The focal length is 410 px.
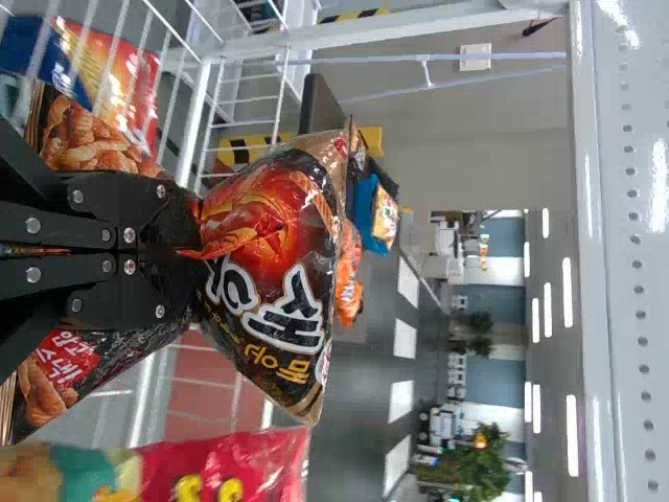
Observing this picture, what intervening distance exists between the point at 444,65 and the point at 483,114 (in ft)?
0.793

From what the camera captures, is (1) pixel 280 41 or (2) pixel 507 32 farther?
(2) pixel 507 32

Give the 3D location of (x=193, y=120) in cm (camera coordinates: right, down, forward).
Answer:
(-14.5, -12.8, 41.1)

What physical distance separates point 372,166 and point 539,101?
637 mm

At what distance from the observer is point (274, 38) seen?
40.2 centimetres

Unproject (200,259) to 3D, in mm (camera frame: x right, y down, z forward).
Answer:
(-56, 5, 167)

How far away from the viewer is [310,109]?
1.187 meters

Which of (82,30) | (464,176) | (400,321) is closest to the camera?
(82,30)

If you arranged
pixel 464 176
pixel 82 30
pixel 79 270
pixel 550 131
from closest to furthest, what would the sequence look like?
pixel 79 270
pixel 82 30
pixel 550 131
pixel 464 176

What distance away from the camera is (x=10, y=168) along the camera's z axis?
0.312 feet

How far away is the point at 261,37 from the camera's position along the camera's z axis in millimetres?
407

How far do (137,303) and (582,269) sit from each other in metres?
0.263

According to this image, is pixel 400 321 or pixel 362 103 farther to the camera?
pixel 400 321

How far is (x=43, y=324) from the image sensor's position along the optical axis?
0.346ft

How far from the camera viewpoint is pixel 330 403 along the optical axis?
3578 mm

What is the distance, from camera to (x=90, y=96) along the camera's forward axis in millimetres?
334

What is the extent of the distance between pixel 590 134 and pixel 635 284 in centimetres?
10.8

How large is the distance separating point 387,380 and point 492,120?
4.390m

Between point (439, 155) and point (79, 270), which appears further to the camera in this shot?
point (439, 155)

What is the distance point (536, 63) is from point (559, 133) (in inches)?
10.32

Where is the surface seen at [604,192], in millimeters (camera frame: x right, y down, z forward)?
(179, -38, 276)

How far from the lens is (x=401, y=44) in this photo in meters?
1.667

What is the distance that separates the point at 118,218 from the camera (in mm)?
125
